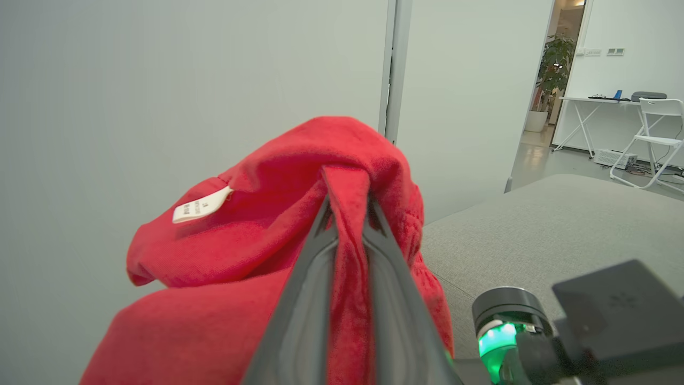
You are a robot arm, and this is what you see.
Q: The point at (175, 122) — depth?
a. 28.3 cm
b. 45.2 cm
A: b
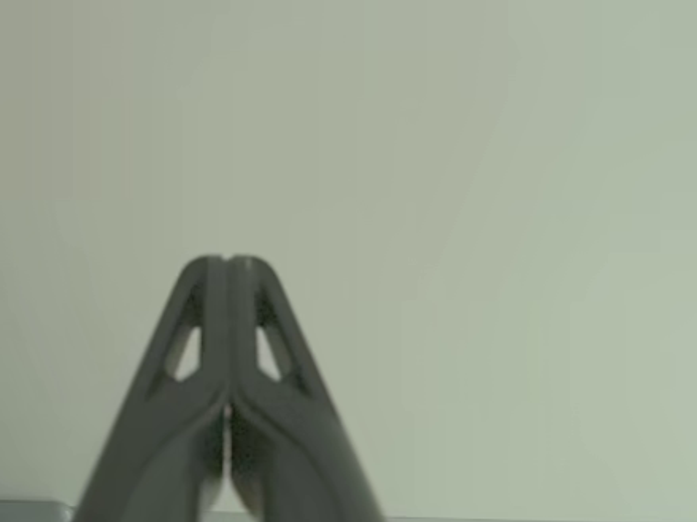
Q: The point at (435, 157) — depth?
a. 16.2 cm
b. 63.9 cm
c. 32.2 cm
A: b
